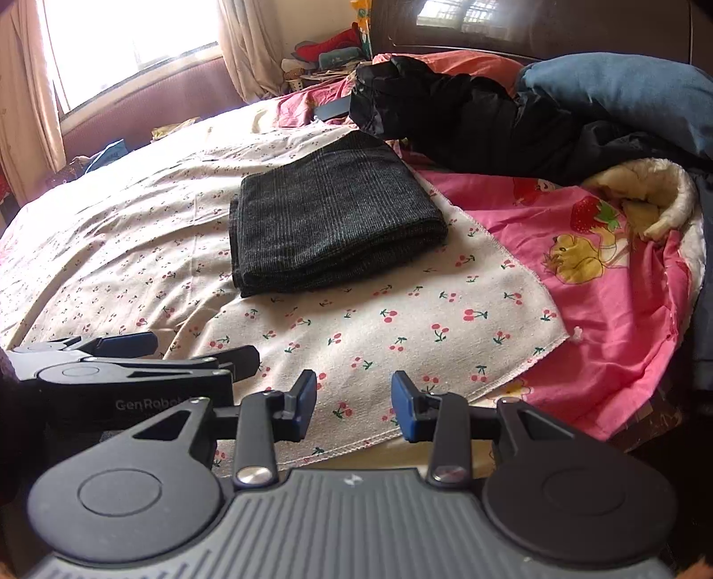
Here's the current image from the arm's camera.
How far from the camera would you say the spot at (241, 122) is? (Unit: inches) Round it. 36 inches, roughly.
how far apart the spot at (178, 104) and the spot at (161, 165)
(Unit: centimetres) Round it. It comes to 154 centimetres.
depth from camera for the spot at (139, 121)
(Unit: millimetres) The depth is 1714 millimetres.
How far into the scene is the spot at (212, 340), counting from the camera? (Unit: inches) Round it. Somewhere near 12 inches.
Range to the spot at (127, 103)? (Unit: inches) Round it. 64 inches.
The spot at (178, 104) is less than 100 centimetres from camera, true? No.
